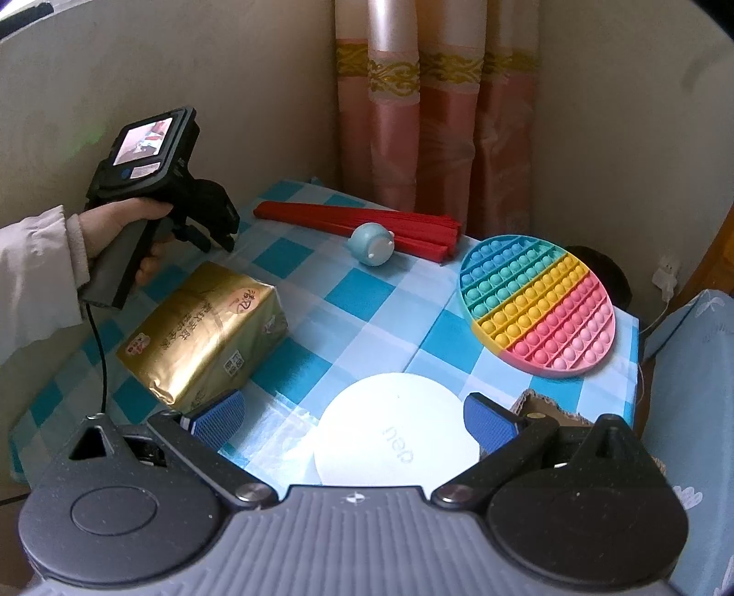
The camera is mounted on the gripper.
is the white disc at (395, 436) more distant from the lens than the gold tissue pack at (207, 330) No.
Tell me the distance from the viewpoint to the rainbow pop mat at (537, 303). 32.4 cm.
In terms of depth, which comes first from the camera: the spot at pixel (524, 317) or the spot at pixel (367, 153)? The spot at pixel (524, 317).
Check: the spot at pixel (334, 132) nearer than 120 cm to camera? Yes.
